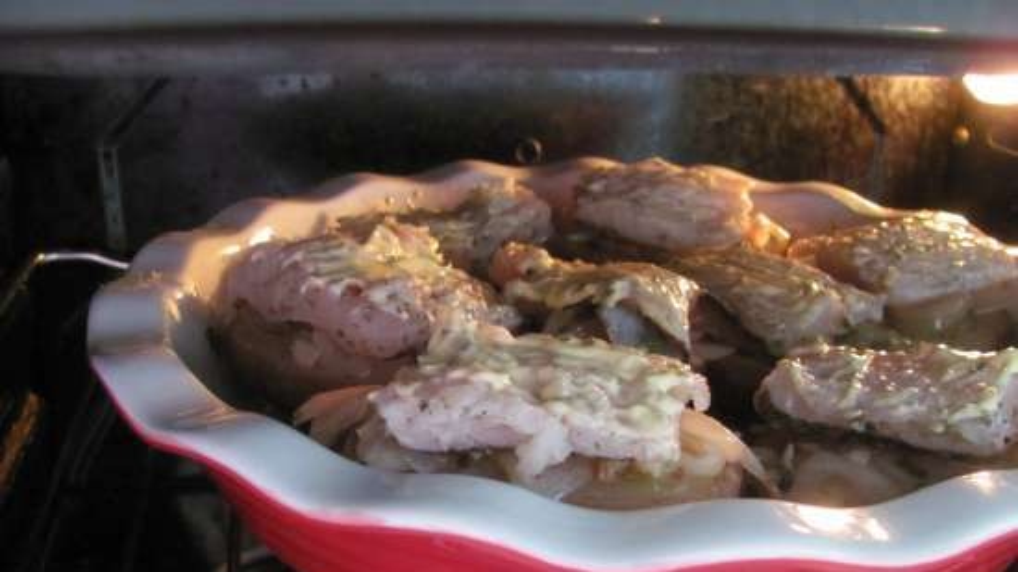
So how far away from us is the food piece with browned top at 541,400 in this picture? Reply in plain English.

Roughly 0.508 m.

What would the food piece with browned top at 541,400 measure tip to tip? Reply in plain English.

Around 0.090 m long.

